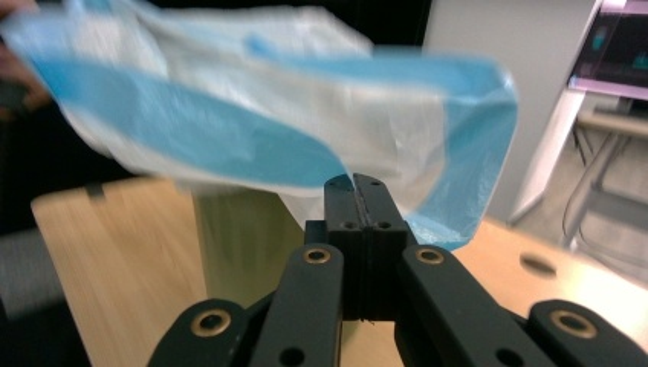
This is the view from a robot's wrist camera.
(1) Which would the camera see as farther away: the surface at 532,158 or the bin seen at 236,236? Reply in plain English.
Solution: From the camera's viewpoint, the farther of the surface at 532,158 and the bin seen at 236,236 is the surface at 532,158.
(2) What's the distance from my viewpoint to the surface at 156,184? Reply in plain English.
Solution: Seen from the camera, the surface at 156,184 lies at a depth of 581 millimeters.
(3) At what distance from the camera does the surface at 57,334 appear? Reply in plain English.
Solution: In camera coordinates, the surface at 57,334 has a depth of 360 millimeters.
